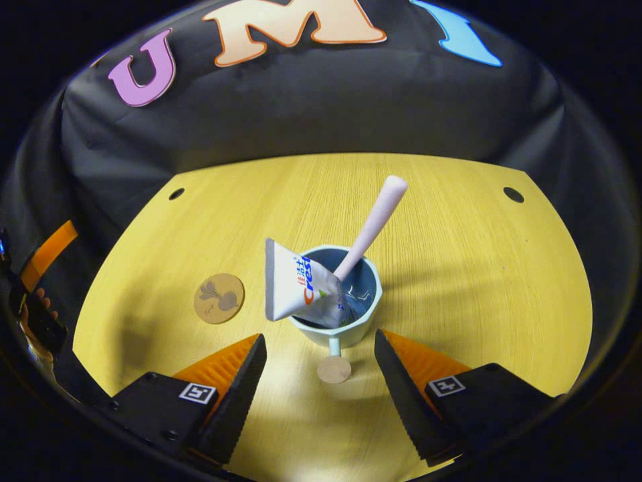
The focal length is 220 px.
The camera sees the surface at (176,305) at a depth of 262 mm.
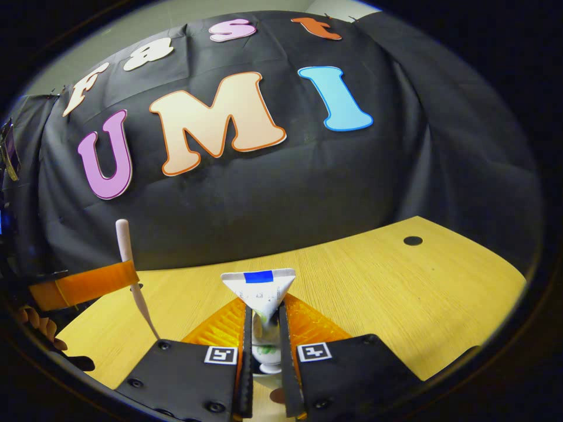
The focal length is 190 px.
The camera sees the wooden desktop @ (385,287) at a depth of 295 mm.
